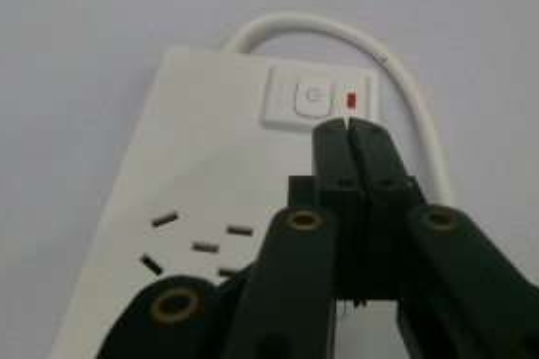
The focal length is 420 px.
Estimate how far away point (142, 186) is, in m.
0.132
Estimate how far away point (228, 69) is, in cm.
15.8
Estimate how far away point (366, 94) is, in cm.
15.4
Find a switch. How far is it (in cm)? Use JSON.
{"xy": [314, 90], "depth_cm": 15.3}
